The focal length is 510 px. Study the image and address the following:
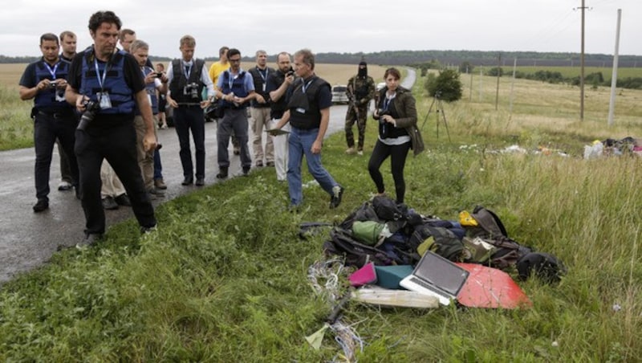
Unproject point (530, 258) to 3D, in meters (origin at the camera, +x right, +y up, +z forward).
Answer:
(1.83, -0.68, 4.46)

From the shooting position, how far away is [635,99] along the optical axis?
63500 mm

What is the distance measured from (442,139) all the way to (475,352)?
48.4ft

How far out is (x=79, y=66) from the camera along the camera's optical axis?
193 inches

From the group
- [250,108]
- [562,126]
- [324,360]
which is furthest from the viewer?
[562,126]

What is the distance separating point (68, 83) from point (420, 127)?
16.9 metres

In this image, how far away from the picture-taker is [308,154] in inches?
262

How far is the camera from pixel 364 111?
474 inches

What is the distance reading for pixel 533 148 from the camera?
8.62 metres

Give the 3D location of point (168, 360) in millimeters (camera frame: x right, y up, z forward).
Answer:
(-922, -1088, 3090)

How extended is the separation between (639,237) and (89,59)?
5.68 m

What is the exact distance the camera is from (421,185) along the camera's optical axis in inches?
330

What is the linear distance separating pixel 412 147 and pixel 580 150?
36.9 feet

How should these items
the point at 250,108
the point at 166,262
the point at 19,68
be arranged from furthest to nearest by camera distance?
1. the point at 19,68
2. the point at 250,108
3. the point at 166,262

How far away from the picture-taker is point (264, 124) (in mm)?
9555

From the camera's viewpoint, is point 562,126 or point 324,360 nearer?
point 324,360

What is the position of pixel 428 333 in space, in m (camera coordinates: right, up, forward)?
(0.74, -1.05, 3.53)

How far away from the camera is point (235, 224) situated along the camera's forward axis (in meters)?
4.98

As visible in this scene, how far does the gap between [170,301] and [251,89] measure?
558 centimetres

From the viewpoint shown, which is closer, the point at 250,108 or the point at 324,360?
the point at 324,360

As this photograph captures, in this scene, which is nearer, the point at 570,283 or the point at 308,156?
the point at 570,283

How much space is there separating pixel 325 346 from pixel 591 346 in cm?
172

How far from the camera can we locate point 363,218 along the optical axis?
5.24 m
